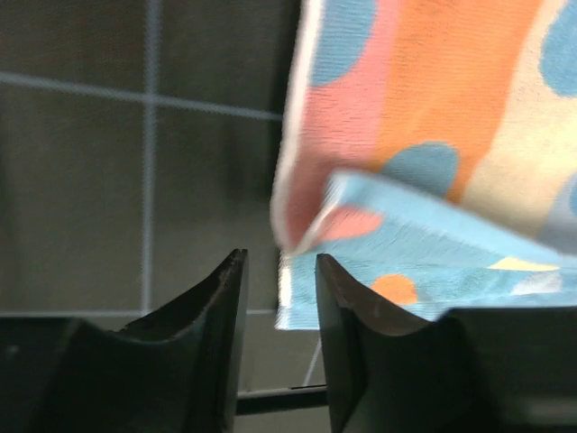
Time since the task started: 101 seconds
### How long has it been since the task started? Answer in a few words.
101 seconds

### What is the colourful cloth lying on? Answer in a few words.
A dark tiled surface

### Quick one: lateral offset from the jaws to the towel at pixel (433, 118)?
Right by 68 mm

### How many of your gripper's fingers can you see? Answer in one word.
Two

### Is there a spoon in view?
No, there is no spoon in view.

